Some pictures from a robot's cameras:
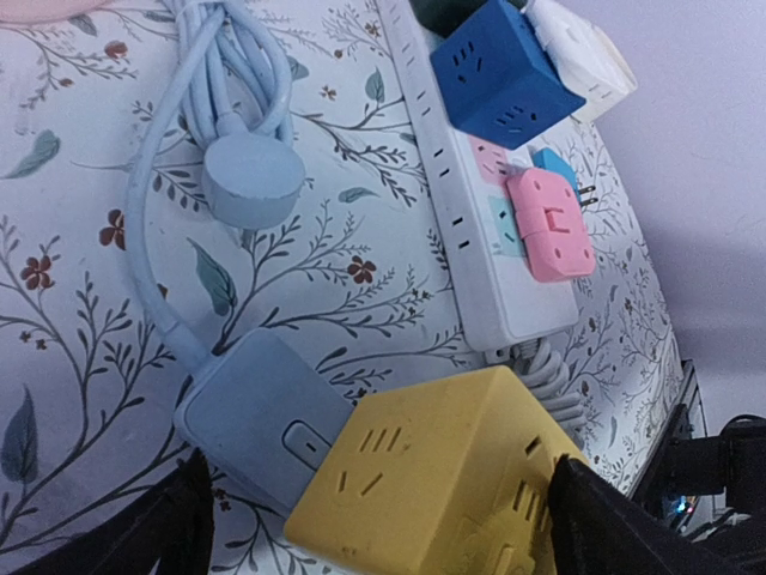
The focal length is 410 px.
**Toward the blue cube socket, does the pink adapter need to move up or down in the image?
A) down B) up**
B

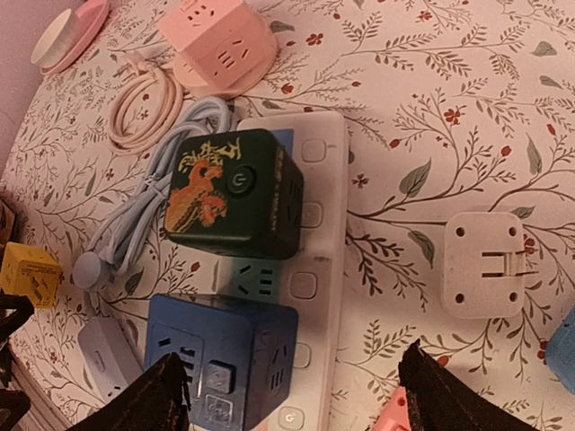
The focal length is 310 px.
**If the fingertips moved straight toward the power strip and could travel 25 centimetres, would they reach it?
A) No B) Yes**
B

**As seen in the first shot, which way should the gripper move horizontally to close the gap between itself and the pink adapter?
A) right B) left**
A

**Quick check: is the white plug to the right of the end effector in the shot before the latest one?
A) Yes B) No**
A

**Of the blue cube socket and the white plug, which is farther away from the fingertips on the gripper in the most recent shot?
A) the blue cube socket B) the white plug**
B

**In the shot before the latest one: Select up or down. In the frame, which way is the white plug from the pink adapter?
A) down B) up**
B

